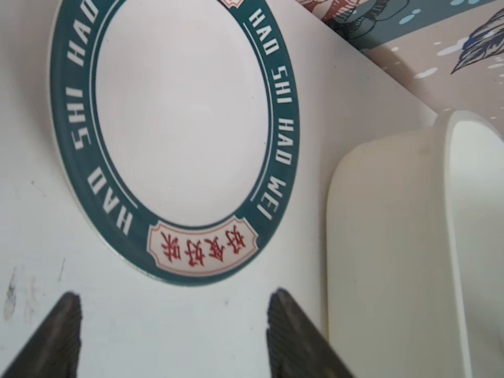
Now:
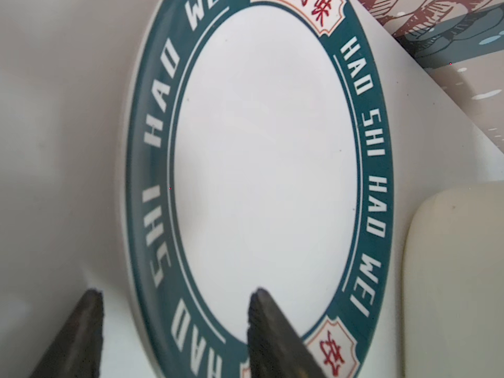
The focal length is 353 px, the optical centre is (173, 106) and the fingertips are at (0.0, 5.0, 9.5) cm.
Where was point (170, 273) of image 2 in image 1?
[90, 148]
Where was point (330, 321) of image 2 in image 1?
[236, 219]
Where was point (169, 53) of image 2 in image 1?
[88, 5]
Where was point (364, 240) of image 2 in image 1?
[273, 166]
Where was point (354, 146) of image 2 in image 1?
[265, 95]
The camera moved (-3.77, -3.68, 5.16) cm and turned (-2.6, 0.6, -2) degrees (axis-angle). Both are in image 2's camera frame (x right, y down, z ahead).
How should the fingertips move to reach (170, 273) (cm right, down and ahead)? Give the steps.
Same point in image 1: (90, 148)
Lens distortion: small
Without the rotation = (90, 148) rotated by (2.6, -0.6, 2) degrees = (85, 129)
Parallax in y = 129 - 273 = -144 px
Pixels from centre = 129 - 106 = 23 px
Depth = (focal length · move down - pixels from centre · move ahead) / parallax = (353 · (-3.68) - 23 · 5.16) / (-144) = (-1299.04 - 118.68) / (-144) = -1417.72 / (-144) = 9.8 cm
Right of the camera ≈ -0.1 cm
Down from the camera ≈ 4.4 cm
From the fingertips = (right, down, depth) - fingertips = (-0.1, 4.4, 9.8) - (0.0, 5.0, 9.5) = (-0.1, -0.6, 0.3) cm
Would closing now pinch that exact spot? maybe
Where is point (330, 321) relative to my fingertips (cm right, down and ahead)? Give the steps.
Same point in image 1: (236, 219)
Lens distortion: small
Without the rotation = (236, 219) rotated by (2.6, -0.6, 2) degrees = (228, 203)
Parallax in y = 203 - 321 = -118 px
Pixels from centre = 203 - 106 = 97 px
Depth = (focal length · move down - pixels from centre · move ahead) / parallax = (353 · (-3.68) - 97 · 5.16) / (-118) = (-1299.04 - 500.52) / (-118) = -1799.56 / (-118) = 15.3 cm
Right of the camera ≈ 6.8 cm
Down from the camera ≈ 8.8 cm
From the fingertips = (right, down, depth) - fingertips = (6.8, 8.8, 15.3) - (0.0, 5.0, 9.5) = (6.8, 3.8, 5.8) cm
Would closing now pinch that exact spot? no
